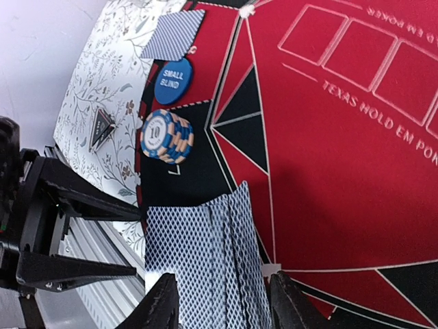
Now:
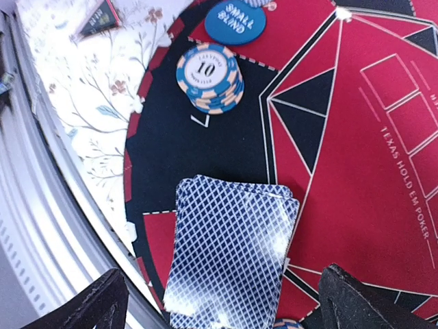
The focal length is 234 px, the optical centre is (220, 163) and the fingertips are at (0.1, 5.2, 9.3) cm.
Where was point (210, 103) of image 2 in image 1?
[170, 156]
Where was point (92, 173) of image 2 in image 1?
[128, 241]
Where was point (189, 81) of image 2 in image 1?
[148, 147]
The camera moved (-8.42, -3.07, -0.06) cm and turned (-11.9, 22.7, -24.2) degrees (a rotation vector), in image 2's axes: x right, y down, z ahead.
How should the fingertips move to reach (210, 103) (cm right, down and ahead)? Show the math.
Match in image 1: (170, 156)
Lens distortion: small
Without the rotation = (170, 156) rotated by (11.9, -22.7, 24.2) degrees = (77, 54)
Disparity in x = 77 - 210 = -133 px
Pixels from centre = 77 - 220 = -143 px
Depth = (focal length * move right - pixels from centre * move ahead) / disparity = (234 * (-8.42) - (-143) * (-0.06)) / (-133) = (-1970.28 - 8.58) / (-133) = -1978.86 / (-133) = 14.9 cm
Right of the camera = (x - centre x) * depth / focal length = (210 - 220) * 14.9 / 234 = -0.6 cm
Down from the camera = (y - centre y) * depth / focal length = (103 - 163) * 14.9 / 234 = -3.8 cm
From the fingertips = (right, down, depth) - fingertips = (-0.6, -3.8, 14.9) - (0.1, 5.2, 9.3) = (-0.7, -9.0, 5.6) cm
Between the fingers? no
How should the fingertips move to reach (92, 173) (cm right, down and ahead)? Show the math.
Match in image 1: (128, 241)
Lens distortion: large, but it has little effect on this depth
Without the rotation = (128, 241) rotated by (11.9, -22.7, 24.2) degrees = (-22, 127)
Disparity in x = -22 - 92 = -114 px
Pixels from centre = -22 - 220 = -242 px
Depth = (focal length * move right - pixels from centre * move ahead) / disparity = (234 * (-8.42) - (-242) * (-0.06)) / (-114) = (-1970.28 - 14.52) / (-114) = -1984.8 / (-114) = 17.4 cm
Right of the camera ≈ -10.6 cm
Down from the camera ≈ 0.8 cm
From the fingertips = (right, down, depth) - fingertips = (-10.6, 0.8, 17.4) - (0.1, 5.2, 9.3) = (-10.7, -4.4, 8.1) cm
Between the fingers? no
